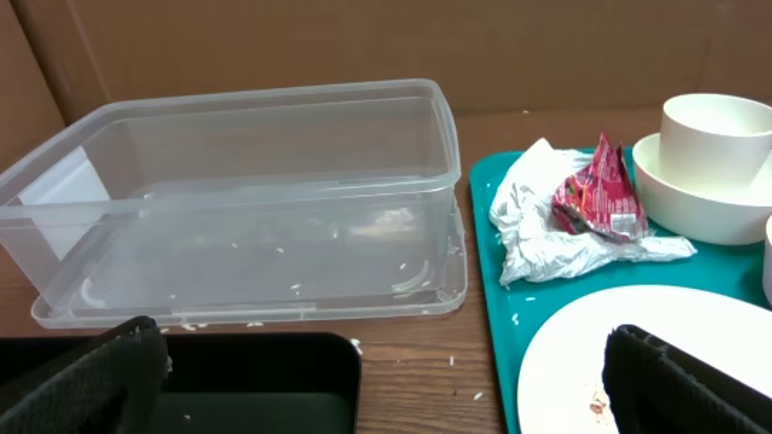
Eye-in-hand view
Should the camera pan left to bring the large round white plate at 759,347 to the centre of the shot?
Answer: No.
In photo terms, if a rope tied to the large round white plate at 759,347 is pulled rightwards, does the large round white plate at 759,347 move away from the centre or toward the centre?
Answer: Away from the centre.
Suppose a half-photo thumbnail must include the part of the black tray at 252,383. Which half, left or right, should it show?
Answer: Left.
